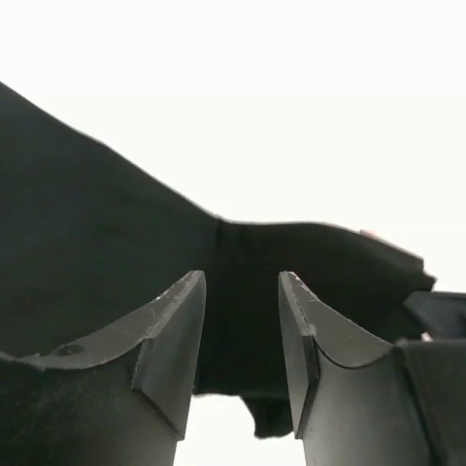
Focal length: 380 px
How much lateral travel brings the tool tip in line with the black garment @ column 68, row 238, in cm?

Left 11.8 centimeters

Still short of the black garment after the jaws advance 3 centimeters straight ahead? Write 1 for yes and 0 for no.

1

